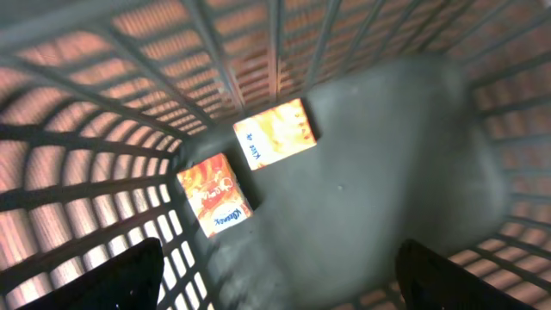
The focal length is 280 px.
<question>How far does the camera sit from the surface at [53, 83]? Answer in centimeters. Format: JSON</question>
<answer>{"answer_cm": 12.7}</answer>
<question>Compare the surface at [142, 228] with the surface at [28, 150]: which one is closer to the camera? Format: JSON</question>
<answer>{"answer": "surface at [28, 150]"}</answer>
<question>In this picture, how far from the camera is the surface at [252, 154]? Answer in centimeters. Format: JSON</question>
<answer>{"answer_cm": 29.5}</answer>
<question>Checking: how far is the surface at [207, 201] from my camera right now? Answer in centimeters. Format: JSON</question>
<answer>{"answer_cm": 28.5}</answer>
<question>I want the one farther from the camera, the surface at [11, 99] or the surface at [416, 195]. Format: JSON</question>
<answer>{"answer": "surface at [416, 195]"}</answer>
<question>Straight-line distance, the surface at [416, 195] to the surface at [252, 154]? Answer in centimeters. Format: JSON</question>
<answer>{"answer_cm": 19.4}</answer>
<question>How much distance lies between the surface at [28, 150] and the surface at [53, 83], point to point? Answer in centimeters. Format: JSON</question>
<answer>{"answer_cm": 4.1}</answer>
